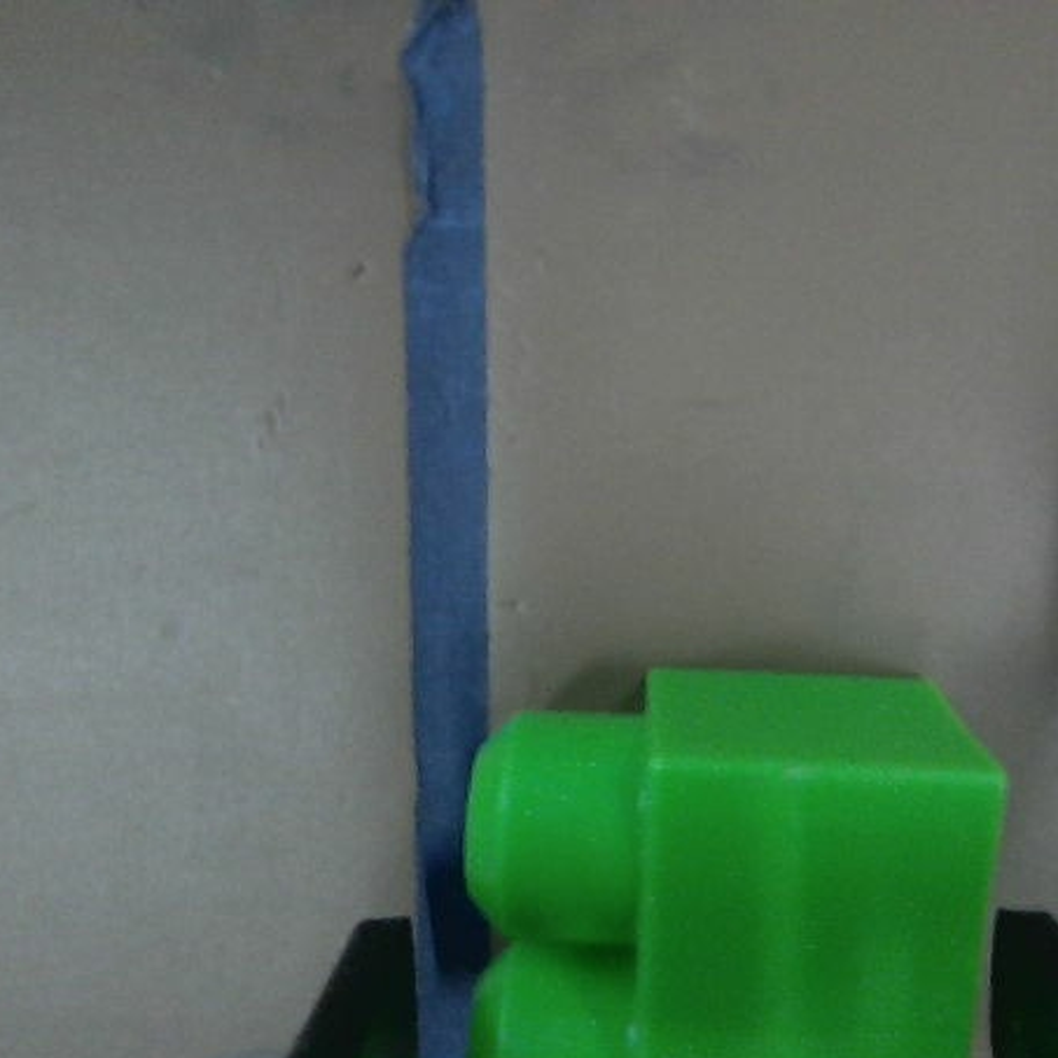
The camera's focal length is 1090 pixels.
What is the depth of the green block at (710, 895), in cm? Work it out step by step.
Physical size ≈ 5.7 cm
Opposite edges: (475, 895), (989, 895)
Apparent size = 989 - 475 = 514 px
Distance = focal length · physical size / apparent size = 1090 · 5.7 / 514 = 12.1 cm
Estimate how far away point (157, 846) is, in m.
0.153
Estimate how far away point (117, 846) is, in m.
0.153
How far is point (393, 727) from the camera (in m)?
0.148
